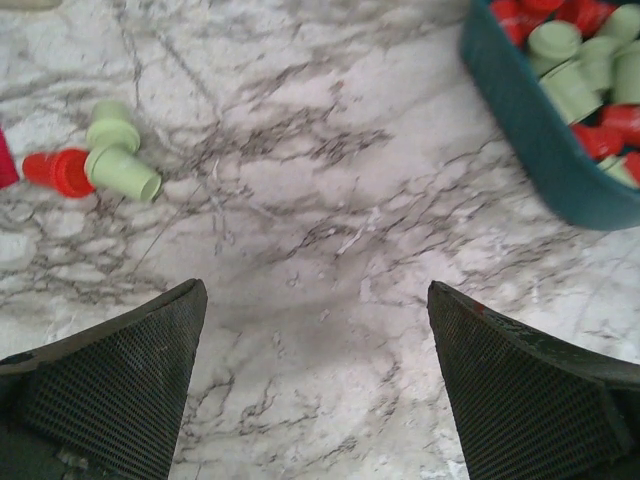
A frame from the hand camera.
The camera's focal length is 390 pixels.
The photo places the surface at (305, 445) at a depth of 9 inches.
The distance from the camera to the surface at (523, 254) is 11 inches.
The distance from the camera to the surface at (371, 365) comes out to 10 inches.
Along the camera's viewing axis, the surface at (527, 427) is 3 inches out.
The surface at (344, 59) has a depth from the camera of 14 inches.
